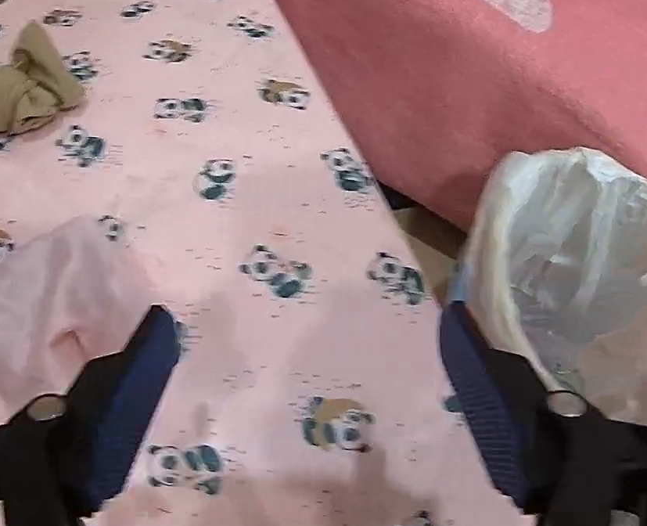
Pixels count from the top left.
Between the point at (x=501, y=117) and the point at (x=301, y=476), which is at greater depth? Answer in a sentence.
Of the point at (x=501, y=117) and the point at (x=301, y=476), the one sitting further away is the point at (x=501, y=117).
Report the depth value at the point at (x=580, y=341). [cm] Answer in a sentence.
The depth of the point at (x=580, y=341) is 47.0 cm.
Tell me how far into the scene the point at (x=509, y=405) sits, measured from the camera. [cm] Answer in a sentence.
The depth of the point at (x=509, y=405) is 8.2 cm.
